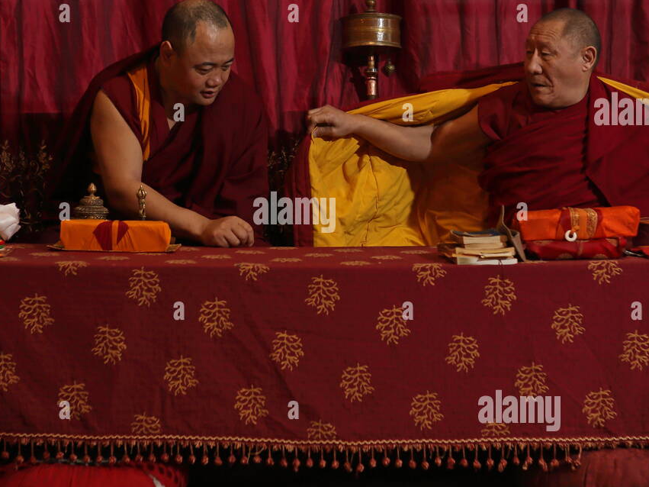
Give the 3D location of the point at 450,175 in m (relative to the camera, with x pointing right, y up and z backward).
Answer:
(0.49, 0.27, -3.54)

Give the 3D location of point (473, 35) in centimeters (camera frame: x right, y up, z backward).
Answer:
(62, 86, -378)

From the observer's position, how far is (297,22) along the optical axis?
380cm

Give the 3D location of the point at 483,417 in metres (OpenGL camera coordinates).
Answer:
(0.44, -0.48, -2.51)

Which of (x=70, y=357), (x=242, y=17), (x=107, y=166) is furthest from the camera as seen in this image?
(x=242, y=17)

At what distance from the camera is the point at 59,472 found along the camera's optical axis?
2470mm

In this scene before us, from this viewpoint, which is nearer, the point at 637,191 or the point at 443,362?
the point at 443,362

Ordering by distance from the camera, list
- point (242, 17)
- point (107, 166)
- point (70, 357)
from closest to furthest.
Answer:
point (70, 357)
point (107, 166)
point (242, 17)

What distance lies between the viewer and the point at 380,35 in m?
3.65

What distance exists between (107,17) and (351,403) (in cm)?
213

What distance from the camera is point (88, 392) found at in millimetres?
2483

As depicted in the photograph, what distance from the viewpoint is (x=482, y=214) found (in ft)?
11.4

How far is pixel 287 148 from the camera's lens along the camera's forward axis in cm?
380

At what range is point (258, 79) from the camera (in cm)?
378

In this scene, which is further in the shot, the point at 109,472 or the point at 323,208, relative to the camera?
the point at 323,208

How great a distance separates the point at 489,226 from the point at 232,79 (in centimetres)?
112

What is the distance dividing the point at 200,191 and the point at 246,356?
1.00 m

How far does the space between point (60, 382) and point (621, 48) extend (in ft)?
8.64

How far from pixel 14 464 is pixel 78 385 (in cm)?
29

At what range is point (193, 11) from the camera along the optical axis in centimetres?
313

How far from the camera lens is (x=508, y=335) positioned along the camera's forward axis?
2.52 meters

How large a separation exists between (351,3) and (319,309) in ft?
5.87
